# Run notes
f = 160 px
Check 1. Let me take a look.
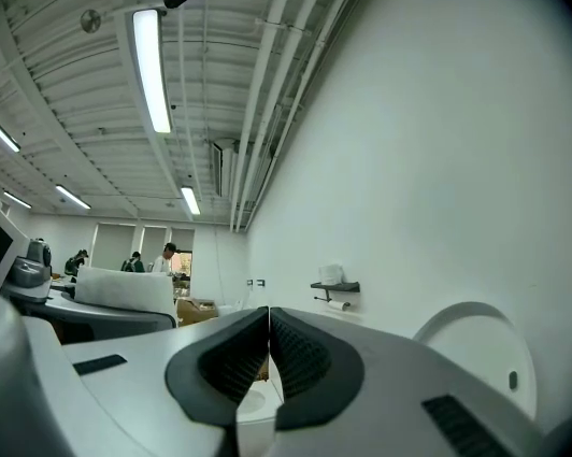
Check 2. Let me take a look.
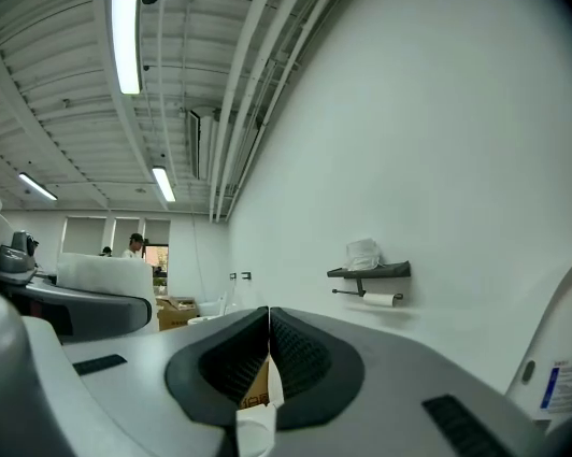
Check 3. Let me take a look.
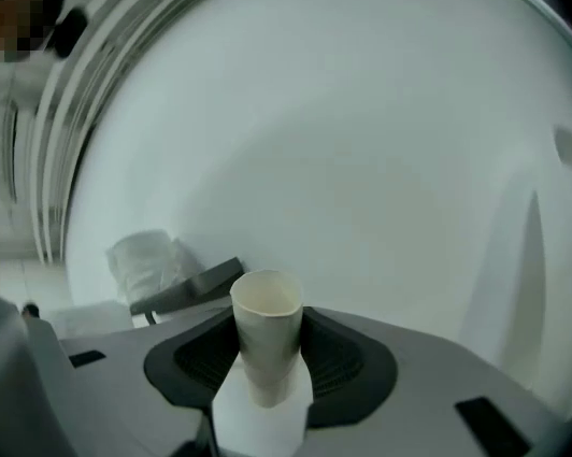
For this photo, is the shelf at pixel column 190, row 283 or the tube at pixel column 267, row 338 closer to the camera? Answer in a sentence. I'd say the tube.
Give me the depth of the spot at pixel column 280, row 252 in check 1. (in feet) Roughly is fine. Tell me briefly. 6 ft.
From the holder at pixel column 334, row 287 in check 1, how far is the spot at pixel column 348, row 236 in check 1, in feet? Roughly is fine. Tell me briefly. Straight line: 1 ft.
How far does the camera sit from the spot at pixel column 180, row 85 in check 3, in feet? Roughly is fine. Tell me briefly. About 1 ft.
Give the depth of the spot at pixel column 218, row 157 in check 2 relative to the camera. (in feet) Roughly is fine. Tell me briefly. 7 ft from the camera.
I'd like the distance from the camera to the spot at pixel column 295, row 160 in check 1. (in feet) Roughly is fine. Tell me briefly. 5 ft.
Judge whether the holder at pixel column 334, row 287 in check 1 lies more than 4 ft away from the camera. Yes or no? No.
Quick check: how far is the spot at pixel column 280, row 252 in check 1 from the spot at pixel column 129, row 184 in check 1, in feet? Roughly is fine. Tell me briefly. Around 12 ft, point to point.
